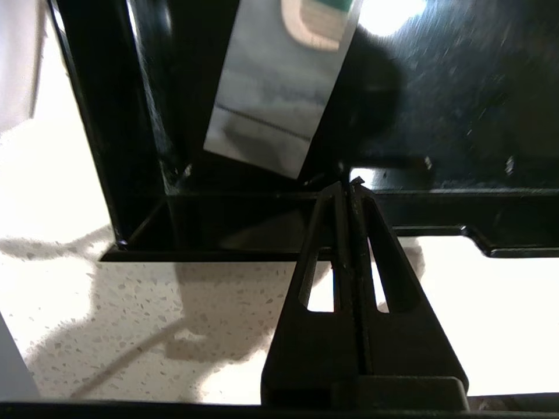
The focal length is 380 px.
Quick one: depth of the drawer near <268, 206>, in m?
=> 0.151
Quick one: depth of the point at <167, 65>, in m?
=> 0.142
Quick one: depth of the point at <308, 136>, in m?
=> 0.146
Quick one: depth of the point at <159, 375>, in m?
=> 0.218
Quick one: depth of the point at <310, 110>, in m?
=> 0.142
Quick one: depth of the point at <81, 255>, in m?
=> 0.189
